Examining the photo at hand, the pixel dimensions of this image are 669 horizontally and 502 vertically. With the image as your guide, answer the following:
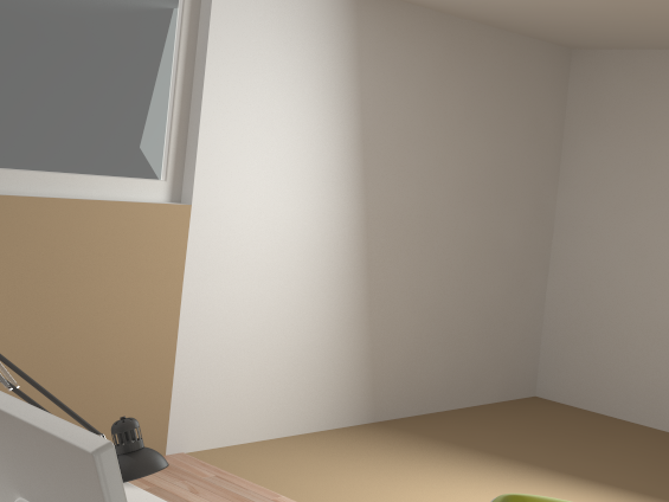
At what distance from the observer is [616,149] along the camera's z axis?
289 inches

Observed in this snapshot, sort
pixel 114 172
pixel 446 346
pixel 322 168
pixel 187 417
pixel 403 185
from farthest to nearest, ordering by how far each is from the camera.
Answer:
pixel 446 346
pixel 403 185
pixel 322 168
pixel 187 417
pixel 114 172

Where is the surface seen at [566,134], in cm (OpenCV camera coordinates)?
(174, -87, 766)

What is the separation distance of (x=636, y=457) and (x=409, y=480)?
1670 millimetres

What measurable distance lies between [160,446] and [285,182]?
1.55m

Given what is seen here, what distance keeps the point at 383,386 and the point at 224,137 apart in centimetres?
204

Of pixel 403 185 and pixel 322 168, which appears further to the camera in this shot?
pixel 403 185

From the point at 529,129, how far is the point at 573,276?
1.15 metres

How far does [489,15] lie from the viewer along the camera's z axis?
6.49 m

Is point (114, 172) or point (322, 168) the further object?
point (322, 168)

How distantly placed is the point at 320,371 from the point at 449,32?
2.31m

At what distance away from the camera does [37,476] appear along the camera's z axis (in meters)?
1.89

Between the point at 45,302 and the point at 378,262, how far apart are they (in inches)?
86.4

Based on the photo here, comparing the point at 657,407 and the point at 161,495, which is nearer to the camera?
the point at 161,495

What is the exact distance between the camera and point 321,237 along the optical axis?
6.12 meters

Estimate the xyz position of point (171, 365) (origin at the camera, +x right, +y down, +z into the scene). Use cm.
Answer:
(-83, 58, 552)

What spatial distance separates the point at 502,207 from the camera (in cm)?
727

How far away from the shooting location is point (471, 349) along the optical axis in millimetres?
7241

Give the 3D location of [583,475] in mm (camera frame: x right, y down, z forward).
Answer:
(1398, 1259, 5837)

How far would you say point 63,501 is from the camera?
1842 millimetres

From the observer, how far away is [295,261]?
6008mm

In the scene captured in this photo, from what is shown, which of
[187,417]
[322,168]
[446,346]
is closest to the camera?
[187,417]

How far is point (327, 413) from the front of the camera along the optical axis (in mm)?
6348
